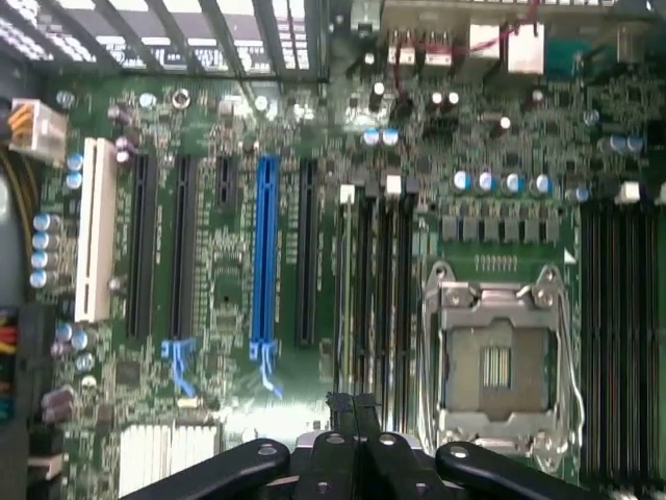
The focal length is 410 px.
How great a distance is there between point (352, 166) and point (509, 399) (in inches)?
5.52

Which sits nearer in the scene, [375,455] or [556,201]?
[375,455]

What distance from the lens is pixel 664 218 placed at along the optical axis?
206mm

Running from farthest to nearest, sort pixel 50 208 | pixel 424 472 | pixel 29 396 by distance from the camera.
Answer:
pixel 50 208 → pixel 29 396 → pixel 424 472

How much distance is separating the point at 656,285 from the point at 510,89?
12.5 centimetres

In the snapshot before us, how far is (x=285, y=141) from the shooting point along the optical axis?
0.209 m

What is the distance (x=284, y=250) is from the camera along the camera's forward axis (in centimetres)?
20.5

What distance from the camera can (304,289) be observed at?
0.664 ft

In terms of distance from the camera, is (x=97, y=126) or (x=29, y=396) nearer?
(x=29, y=396)

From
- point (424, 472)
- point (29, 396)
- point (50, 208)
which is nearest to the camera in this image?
point (424, 472)

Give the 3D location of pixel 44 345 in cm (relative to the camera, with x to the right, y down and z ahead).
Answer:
(-13.5, 4.3, 19.1)

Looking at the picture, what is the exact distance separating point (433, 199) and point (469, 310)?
0.058 m

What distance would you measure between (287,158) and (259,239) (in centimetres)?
4.4

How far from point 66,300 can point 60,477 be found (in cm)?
8.7

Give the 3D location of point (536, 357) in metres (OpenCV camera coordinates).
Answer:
(0.102, 0.051, 0.203)

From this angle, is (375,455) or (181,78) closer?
(375,455)

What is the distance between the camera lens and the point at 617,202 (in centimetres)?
19.7

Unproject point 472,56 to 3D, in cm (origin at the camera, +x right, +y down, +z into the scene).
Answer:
(6.4, -9.0, 18.5)

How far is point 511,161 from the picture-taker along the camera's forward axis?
0.686 feet

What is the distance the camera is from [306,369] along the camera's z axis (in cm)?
20.3

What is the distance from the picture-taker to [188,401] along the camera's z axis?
200 mm

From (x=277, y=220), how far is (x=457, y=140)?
0.101 m

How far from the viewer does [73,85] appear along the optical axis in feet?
0.681
